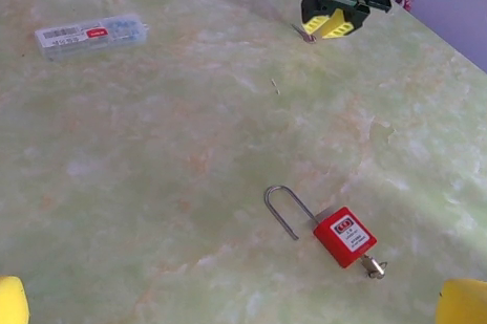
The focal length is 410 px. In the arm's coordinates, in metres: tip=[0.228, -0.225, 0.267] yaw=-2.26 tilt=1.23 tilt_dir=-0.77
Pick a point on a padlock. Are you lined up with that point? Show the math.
Padlock: at (341, 233)
Spot straight below the gripper: below the image
Error right in the image ~ 0.157 m
Error up in the image ~ 0.151 m
Image right, in the arm's axes = (cos(yaw), sin(yaw)) = (cos(-2.26), sin(-2.26)) = (-0.636, -0.772)
Image up, in the arm's axes = (-sin(yaw), cos(yaw)) = (0.772, -0.636)
Move = error right * image right + error up * image up = 0.157 * (-0.636, -0.772) + 0.151 * (0.772, -0.636) = (0.017, -0.217) m
Target = tip + move = (0.228, -0.225) + (0.017, -0.217) = (0.245, -0.442) m
Distance to move = sqrt(0.017**2 + (-0.217)**2) = 0.218 m
Lined up (within 0.02 m)? 0.218 >= 0.02, so no
